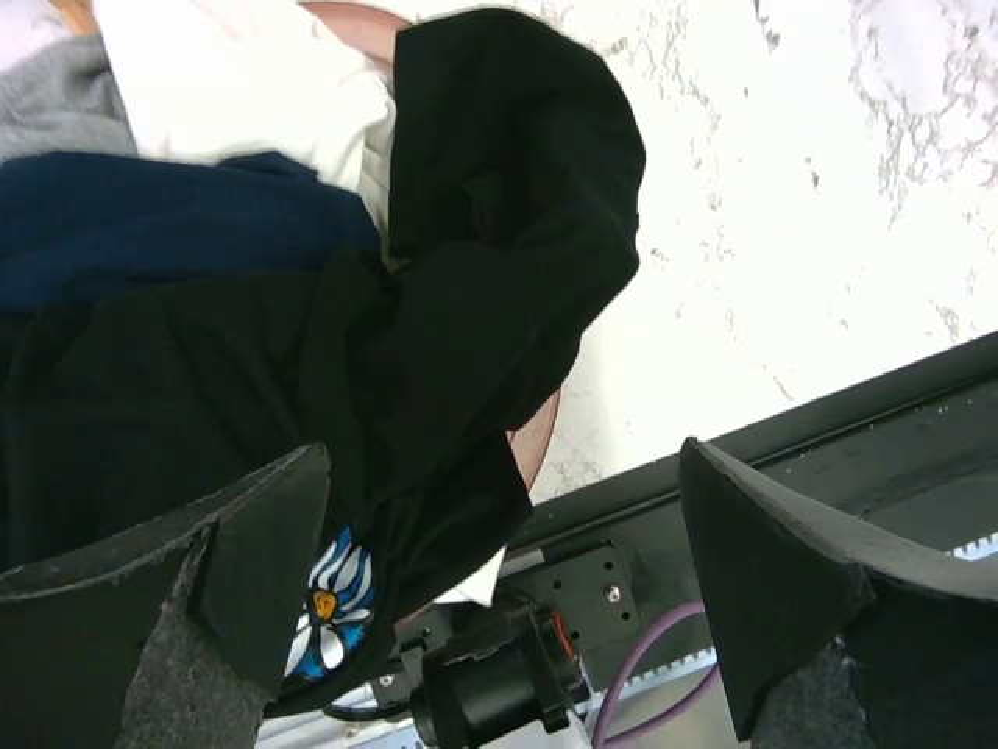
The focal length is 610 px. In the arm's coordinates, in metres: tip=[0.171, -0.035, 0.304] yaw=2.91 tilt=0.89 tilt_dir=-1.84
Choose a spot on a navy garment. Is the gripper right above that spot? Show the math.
Navy garment: at (156, 211)
Going straight down, the gripper lands at: (488, 416)
Gap right in the image ≈ -0.126 m
Gap up in the image ≈ 0.081 m
Image right, in the arm's axes = (cos(yaw), sin(yaw)) = (cos(2.91), sin(2.91)) = (-0.973, 0.230)
Image up, in the arm's axes = (-sin(yaw), cos(yaw)) = (-0.230, -0.973)
Move = gap right × image right + gap up × image up = -0.126 × (-0.973, 0.230) + 0.081 × (-0.230, -0.973) = (0.104, -0.108) m
Goal = tip + move = (0.171, -0.035) + (0.104, -0.108) = (0.275, -0.143) m
Distance to move = √(0.104² + (-0.108)²) = 0.150 m
Lined up (within 0.02 m)? 0.150 ≥ 0.02, so no
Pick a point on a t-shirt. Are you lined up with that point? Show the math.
T-shirt: at (499, 234)
Going straight down, the gripper lands at: (488, 416)
Gap right in the image ≈ 0.004 m
Gap up in the image ≈ 0.081 m
Image right, in the arm's axes = (cos(yaw), sin(yaw)) = (cos(2.91), sin(2.91)) = (-0.973, 0.230)
Image up, in the arm's axes = (-sin(yaw), cos(yaw)) = (-0.230, -0.973)
Move = gap right × image right + gap up × image up = 0.004 × (-0.973, 0.230) + 0.081 × (-0.230, -0.973) = (-0.023, -0.078) m
Goal = tip + move = (0.171, -0.035) + (-0.023, -0.078) = (0.148, -0.113) m
Distance to move = √((-0.023)² + (-0.078)²) = 0.081 m
Lined up (within 0.02 m)? 0.081 ≥ 0.02, so no
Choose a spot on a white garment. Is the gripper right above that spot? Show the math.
White garment: at (234, 77)
Going straight down, the gripper lands at: (488, 416)
Gap right in the image ≈ -0.108 m
Gap up in the image ≈ 0.145 m
Image right, in the arm's axes = (cos(yaw), sin(yaw)) = (cos(2.91), sin(2.91)) = (-0.973, 0.230)
Image up, in the arm's axes = (-sin(yaw), cos(yaw)) = (-0.230, -0.973)
Move = gap right × image right + gap up × image up = -0.108 × (-0.973, 0.230) + 0.145 × (-0.230, -0.973) = (0.072, -0.166) m
Goal = tip + move = (0.171, -0.035) + (0.072, -0.166) = (0.243, -0.201) m
Distance to move = √(0.072² + (-0.166)²) = 0.181 m
Lined up (within 0.02 m)? 0.181 ≥ 0.02, so no
